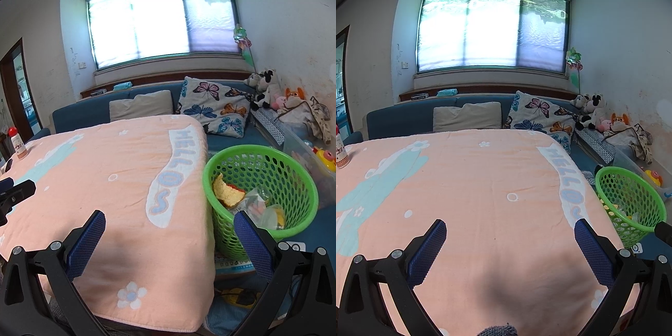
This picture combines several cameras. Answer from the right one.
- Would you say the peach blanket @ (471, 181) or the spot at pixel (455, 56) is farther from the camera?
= spot at pixel (455, 56)
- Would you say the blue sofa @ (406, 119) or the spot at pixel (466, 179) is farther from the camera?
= blue sofa @ (406, 119)
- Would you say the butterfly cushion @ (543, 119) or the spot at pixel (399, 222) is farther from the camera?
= butterfly cushion @ (543, 119)
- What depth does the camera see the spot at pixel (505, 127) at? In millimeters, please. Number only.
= 1282
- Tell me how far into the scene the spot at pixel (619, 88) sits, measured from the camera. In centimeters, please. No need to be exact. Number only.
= 94
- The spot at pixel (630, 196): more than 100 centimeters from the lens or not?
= no
